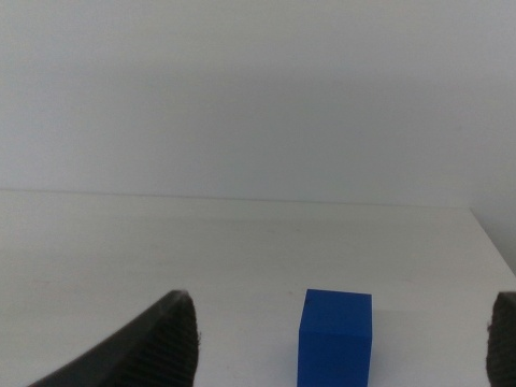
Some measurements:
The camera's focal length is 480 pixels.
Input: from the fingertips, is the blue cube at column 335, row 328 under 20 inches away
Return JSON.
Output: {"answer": true}
